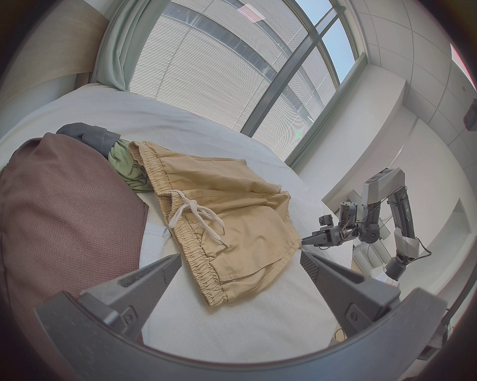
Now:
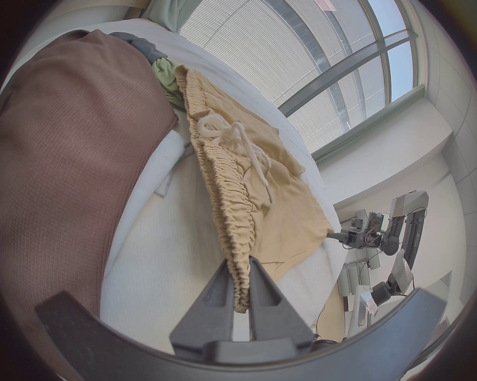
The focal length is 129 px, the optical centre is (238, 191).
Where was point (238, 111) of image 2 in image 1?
[201, 165]
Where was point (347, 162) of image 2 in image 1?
[321, 154]
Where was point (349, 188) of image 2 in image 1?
[332, 176]
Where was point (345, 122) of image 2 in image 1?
[306, 117]
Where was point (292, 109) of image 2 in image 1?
[254, 125]
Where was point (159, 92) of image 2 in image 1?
[123, 188]
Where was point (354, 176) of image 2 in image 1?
[333, 164]
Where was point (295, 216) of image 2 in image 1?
[283, 244]
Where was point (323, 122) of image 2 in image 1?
[287, 126]
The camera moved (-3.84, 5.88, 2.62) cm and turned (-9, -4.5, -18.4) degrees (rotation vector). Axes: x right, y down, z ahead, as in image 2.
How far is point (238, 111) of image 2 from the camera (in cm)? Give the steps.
In image 1: (201, 165)
Lens distortion: too large to triangulate
Depth by eye ≈ 28.6 cm
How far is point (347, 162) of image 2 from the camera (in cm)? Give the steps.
In image 1: (321, 154)
Lens distortion: too large to triangulate
Depth by eye ≈ 161.5 cm
